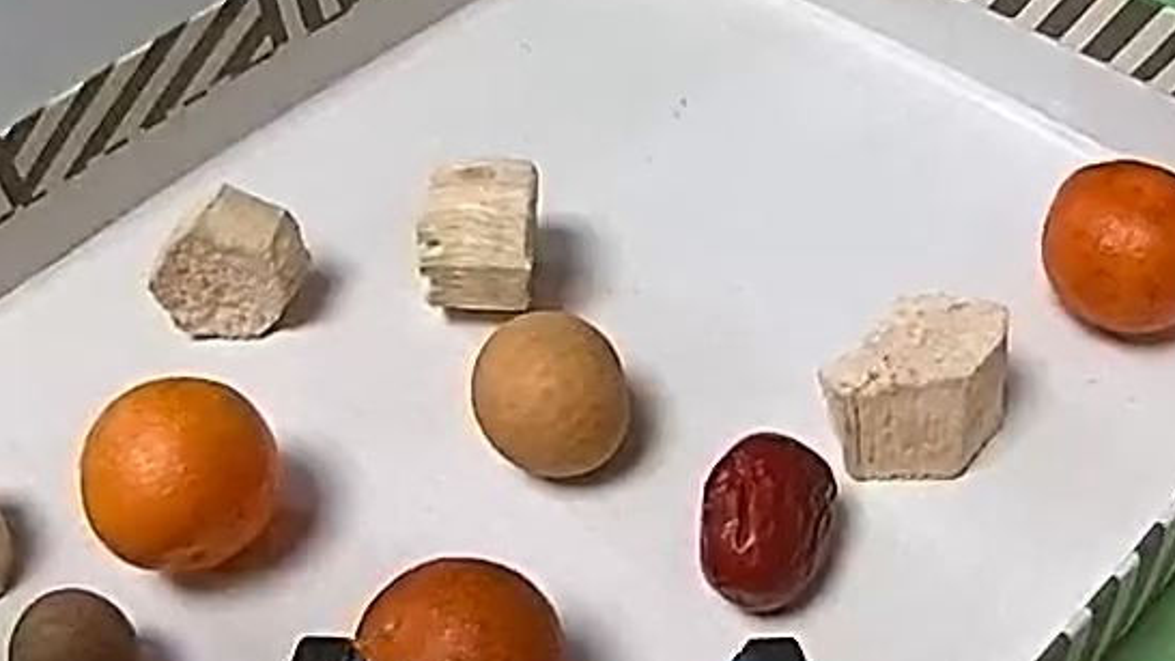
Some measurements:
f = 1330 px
If paper is unrolled rightward across the image from beyond both, which of the small orange at (173, 472) or the tan round fruit at (543, 395) vanishes under it first? the small orange
If someone said the tan round fruit at (543, 395) is to the right of the small orange at (173, 472) in this photo, would they be wrong? no
